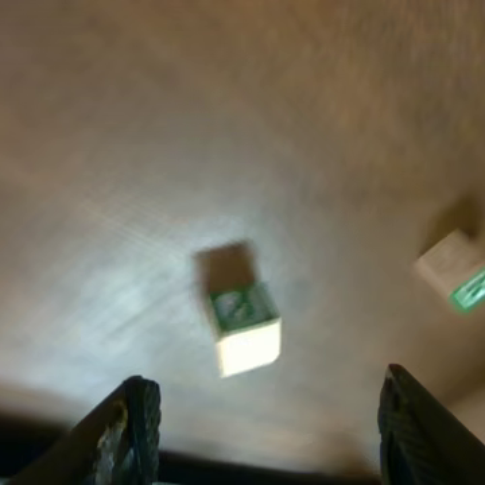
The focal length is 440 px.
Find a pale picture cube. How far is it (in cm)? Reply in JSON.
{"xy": [245, 318], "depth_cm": 21.4}
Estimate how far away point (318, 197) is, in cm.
20.6
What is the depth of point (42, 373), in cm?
22.3
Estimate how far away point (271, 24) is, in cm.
15.1
